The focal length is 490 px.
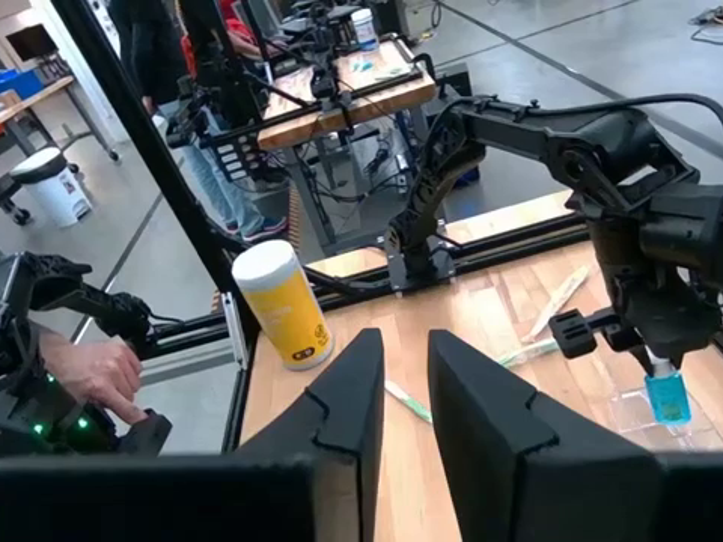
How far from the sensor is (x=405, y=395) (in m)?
0.748

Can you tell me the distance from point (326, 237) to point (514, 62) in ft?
10.193

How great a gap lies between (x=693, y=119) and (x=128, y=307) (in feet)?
10.385

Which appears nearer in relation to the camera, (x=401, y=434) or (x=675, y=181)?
(x=675, y=181)

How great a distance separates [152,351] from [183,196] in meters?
0.387

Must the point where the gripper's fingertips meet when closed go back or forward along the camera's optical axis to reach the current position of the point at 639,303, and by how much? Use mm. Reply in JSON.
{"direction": "forward", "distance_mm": 327}

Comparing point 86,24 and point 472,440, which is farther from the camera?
point 86,24

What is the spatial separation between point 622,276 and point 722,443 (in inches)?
11.52

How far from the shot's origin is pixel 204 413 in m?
2.042

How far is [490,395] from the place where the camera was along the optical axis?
0.242 feet

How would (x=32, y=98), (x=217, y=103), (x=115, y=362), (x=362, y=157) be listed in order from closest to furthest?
1. (x=115, y=362)
2. (x=217, y=103)
3. (x=362, y=157)
4. (x=32, y=98)

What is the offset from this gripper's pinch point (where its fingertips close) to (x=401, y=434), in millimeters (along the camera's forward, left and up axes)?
(595, -47, -217)

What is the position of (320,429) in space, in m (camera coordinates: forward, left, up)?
(0.063, 0.005, -0.020)

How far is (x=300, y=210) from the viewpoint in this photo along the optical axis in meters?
3.133

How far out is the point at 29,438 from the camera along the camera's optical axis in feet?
1.342

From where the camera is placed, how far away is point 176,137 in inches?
79.97

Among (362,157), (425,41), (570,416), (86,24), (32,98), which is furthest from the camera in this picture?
(425,41)

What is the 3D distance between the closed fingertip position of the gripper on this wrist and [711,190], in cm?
35.7

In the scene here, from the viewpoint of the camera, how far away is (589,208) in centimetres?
43.4

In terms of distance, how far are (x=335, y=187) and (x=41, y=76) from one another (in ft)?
12.899

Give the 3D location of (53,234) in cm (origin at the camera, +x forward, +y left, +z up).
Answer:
(431.4, 273.0, 32.7)

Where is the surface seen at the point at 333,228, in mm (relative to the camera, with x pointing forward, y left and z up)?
(2704, 153, 238)

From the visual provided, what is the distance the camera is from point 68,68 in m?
5.231

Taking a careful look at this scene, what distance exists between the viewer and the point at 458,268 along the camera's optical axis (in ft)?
3.108

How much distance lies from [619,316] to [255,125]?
77.65 inches

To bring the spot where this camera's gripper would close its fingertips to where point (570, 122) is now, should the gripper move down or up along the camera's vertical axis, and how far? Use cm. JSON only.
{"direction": "up", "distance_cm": 15.2}

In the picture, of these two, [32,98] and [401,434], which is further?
[32,98]
